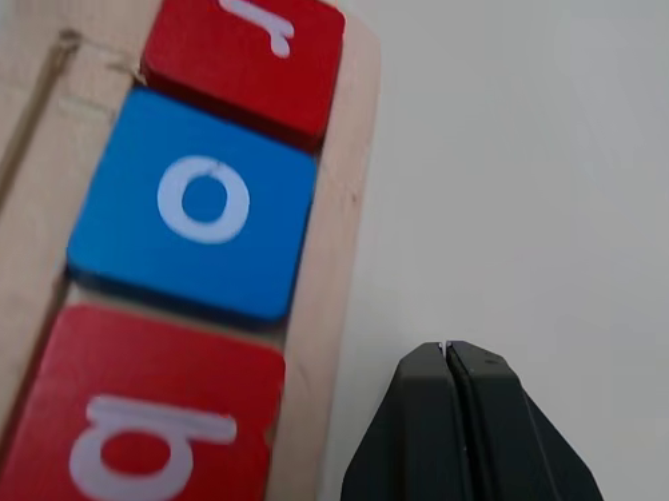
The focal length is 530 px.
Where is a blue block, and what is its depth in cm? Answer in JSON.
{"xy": [192, 221], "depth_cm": 8.7}
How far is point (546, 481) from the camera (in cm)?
6.2
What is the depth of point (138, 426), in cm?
6.9
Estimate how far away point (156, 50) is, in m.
0.09
